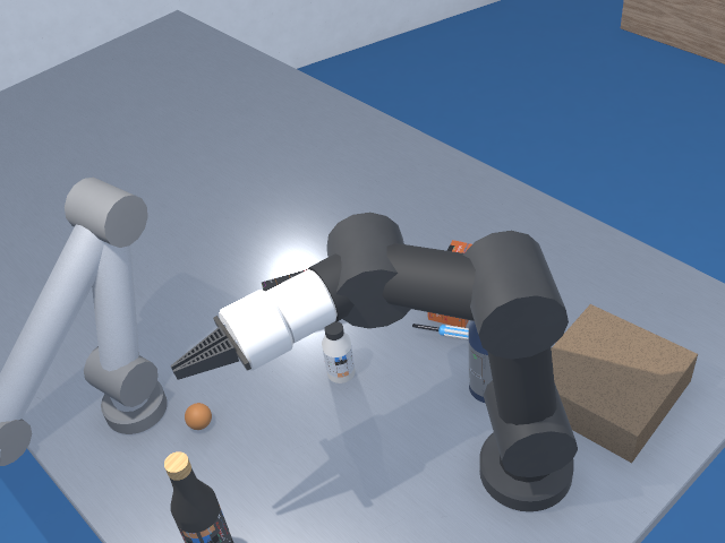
Let me know whether the ball located at [197, 416] is farther from the camera than 2.4 ft.
=> Yes
Estimate the distance from the camera to the point at [689, 397]. In feet, please. Tell me briefly.
=> 4.4 ft from the camera.
Hey, which is nearer the camera, the box located at [617, 380] or the point at [370, 292]? Answer in a sentence.
=> I'd say the point at [370, 292].
